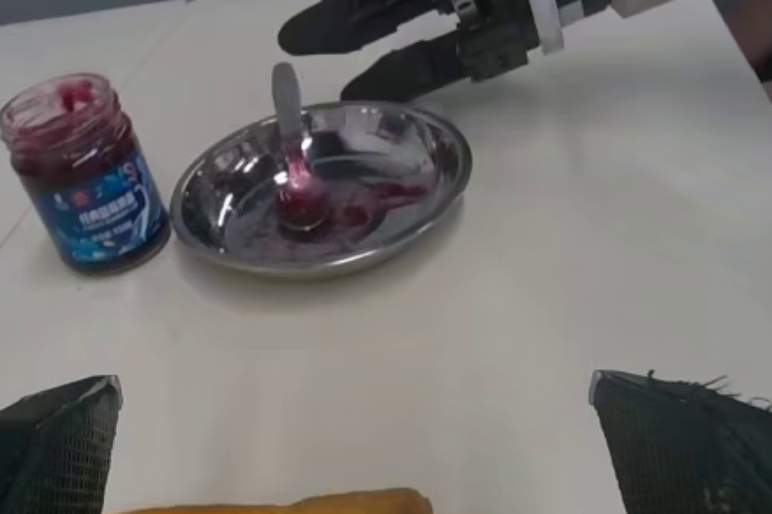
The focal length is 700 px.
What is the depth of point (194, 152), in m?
0.410
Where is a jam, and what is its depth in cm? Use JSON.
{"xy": [67, 134], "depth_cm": 28.7}
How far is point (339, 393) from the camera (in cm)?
25.6
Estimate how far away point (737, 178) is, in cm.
29.9
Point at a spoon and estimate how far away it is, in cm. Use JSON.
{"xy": [304, 199], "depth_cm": 32.8}
